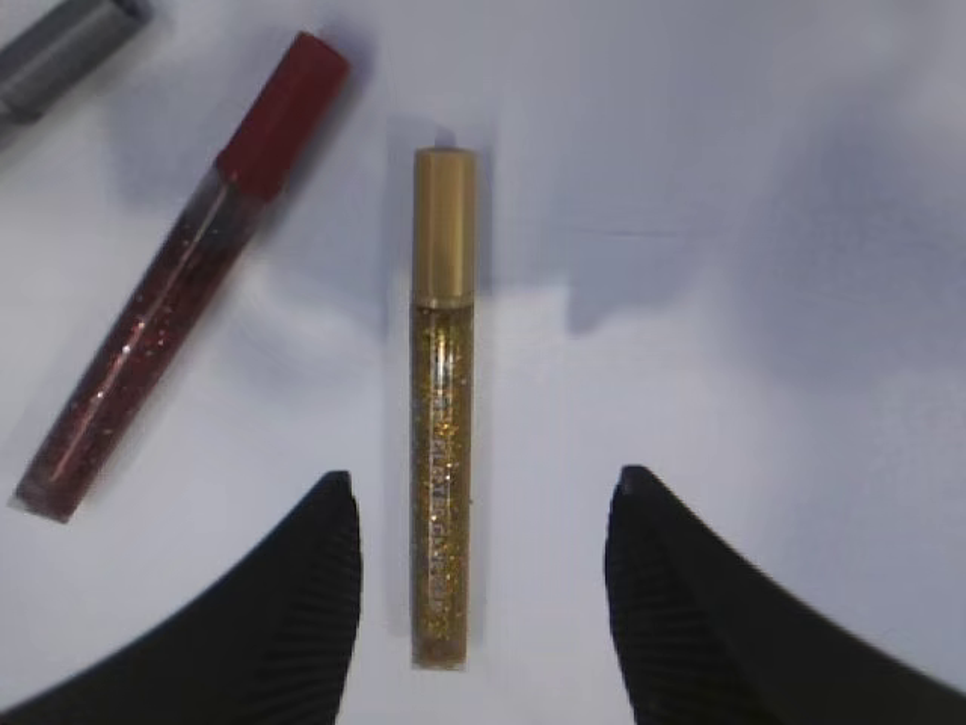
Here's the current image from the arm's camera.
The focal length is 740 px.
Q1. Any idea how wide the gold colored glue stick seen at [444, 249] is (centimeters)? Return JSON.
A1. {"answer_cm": 1.3}

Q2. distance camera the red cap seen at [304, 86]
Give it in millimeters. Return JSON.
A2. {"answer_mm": 147}

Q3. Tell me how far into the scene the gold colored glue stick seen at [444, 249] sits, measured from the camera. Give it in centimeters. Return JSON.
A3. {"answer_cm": 15.4}

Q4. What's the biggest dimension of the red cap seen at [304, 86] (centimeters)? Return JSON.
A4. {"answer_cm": 3.3}

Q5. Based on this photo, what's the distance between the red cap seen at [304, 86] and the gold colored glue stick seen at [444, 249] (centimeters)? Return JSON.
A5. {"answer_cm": 4.2}

